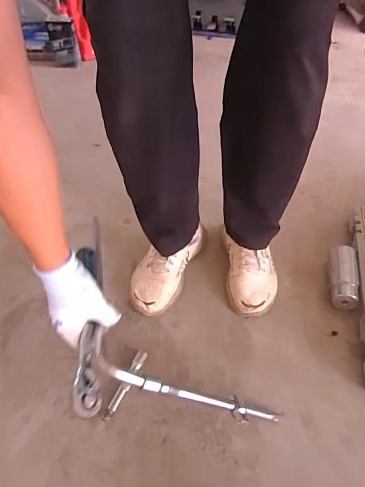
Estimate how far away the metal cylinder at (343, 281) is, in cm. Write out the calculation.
Opposite edges: (341, 245), (346, 310)
True span ≈ 13.5 cm
Span in the image = √((346 - 341)² + (310 - 245)²) = 65 px
Focal length ≈ 350 px
Depth = focal length · true span / span in the image = 350 · 13.5 / 65 = 72.7 cm
